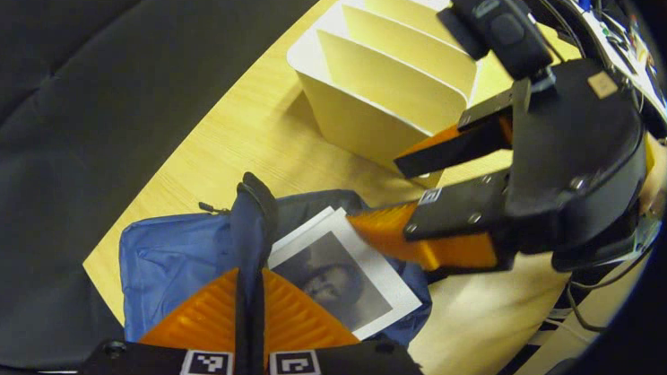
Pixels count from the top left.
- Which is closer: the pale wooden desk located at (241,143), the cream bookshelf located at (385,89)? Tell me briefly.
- The cream bookshelf is closest.
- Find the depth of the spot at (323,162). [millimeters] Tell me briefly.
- 479 mm.
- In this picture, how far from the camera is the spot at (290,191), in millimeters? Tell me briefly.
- Estimated at 463 mm.
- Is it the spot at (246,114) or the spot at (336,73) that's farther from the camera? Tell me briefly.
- Looks like the spot at (246,114).
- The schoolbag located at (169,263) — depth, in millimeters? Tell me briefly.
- Roughly 312 mm from the viewpoint.
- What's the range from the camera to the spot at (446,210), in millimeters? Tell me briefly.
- 107 mm, roughly.
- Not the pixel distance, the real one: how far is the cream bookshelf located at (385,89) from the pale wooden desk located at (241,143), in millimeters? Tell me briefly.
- Roughly 282 mm.
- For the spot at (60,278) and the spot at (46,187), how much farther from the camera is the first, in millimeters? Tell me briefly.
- The spot at (60,278) sits 79 mm further back.
